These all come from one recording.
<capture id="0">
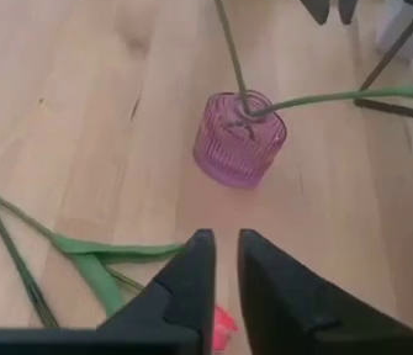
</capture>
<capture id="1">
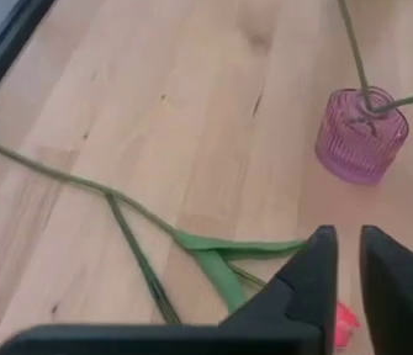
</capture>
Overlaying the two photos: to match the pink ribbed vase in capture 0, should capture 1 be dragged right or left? left
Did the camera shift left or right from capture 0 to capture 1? left
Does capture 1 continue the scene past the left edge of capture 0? yes
